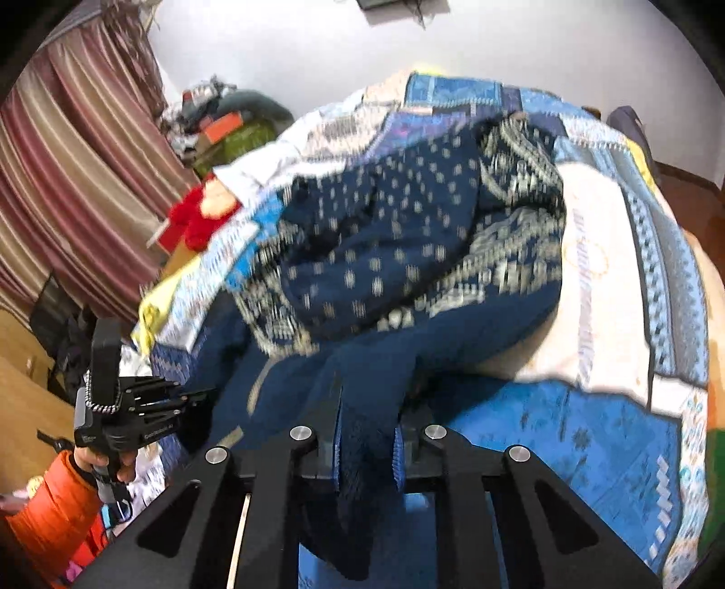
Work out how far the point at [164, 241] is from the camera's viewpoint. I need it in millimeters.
945 millimetres.

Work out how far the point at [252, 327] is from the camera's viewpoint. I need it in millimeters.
369 millimetres.

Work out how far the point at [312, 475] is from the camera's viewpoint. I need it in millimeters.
63 millimetres.

